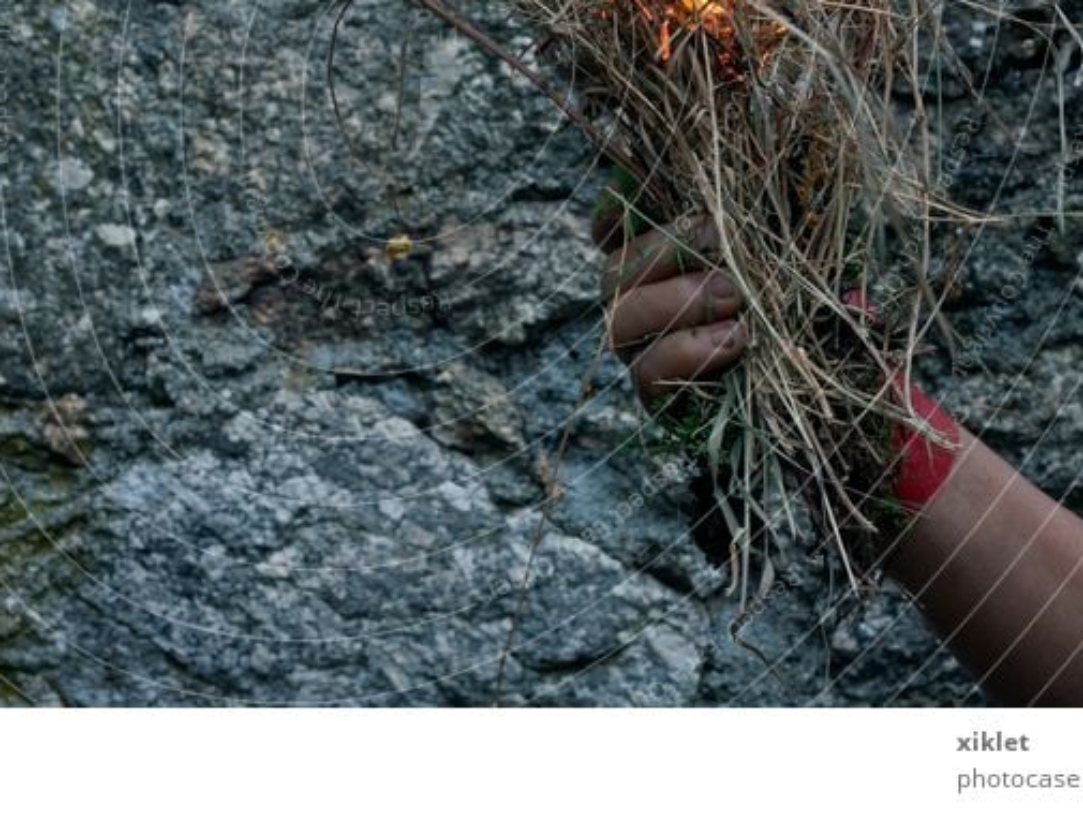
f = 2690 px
Give me the range from the camera to the dry grass bundle. Tell me briefly.

Its depth is about 1.2 meters.

Work out how far the dry grass bundle at (738, 65) is from the red wristband at (923, 453). Tell me briefly.

Best guess: 0.2 meters.

If I'm looking through this camera, how far away is the red wristband? Tell me briefly.

Maybe 1.2 meters.

